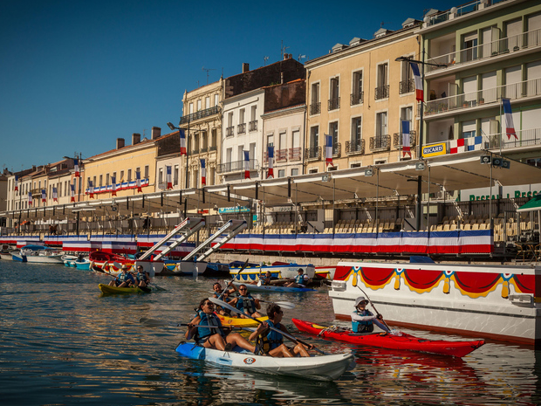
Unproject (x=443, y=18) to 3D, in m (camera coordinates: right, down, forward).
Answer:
(11.47, -12.20, 42.02)

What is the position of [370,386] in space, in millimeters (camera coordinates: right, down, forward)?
(1734, 3183, 10929)

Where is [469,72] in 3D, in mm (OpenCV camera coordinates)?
(12801, -8351, 40743)

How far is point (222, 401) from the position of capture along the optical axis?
990cm

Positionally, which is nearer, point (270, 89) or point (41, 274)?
point (41, 274)

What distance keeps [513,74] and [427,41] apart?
6705 millimetres

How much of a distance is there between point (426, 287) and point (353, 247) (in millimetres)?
16637

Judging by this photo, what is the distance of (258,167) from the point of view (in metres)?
55.5

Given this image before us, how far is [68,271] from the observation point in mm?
46412

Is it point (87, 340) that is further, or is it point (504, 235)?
point (504, 235)

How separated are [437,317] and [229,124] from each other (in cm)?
4646

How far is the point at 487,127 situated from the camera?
3980 centimetres

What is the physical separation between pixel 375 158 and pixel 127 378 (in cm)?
3550

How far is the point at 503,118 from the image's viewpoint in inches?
1511

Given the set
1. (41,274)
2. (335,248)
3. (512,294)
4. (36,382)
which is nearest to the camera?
(36,382)

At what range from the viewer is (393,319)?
60.5 ft

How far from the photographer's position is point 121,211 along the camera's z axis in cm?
7252

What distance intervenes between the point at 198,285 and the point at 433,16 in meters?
24.3

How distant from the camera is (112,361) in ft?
41.4

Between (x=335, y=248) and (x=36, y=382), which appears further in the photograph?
(x=335, y=248)

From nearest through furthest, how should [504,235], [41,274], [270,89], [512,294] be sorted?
1. [512,294]
2. [504,235]
3. [41,274]
4. [270,89]

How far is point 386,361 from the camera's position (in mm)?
13267

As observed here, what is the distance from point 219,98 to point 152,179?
14206 millimetres
